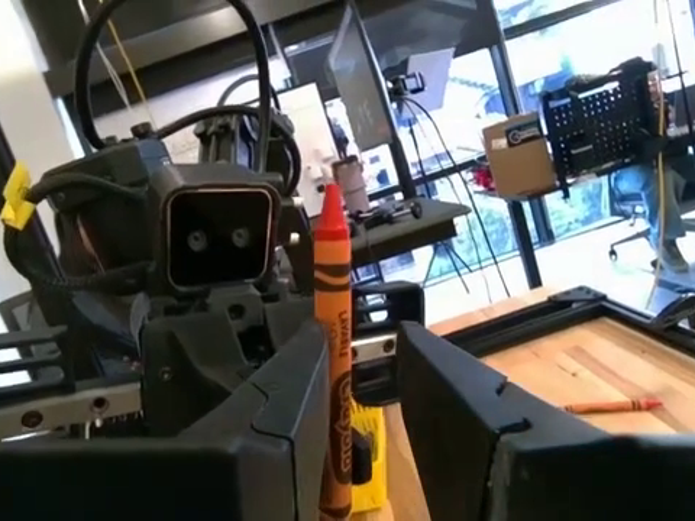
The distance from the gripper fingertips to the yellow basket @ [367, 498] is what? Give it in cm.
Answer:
roughly 39.4 centimetres
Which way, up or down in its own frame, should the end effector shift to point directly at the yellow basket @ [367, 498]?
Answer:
down
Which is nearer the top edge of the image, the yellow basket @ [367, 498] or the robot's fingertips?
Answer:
the robot's fingertips
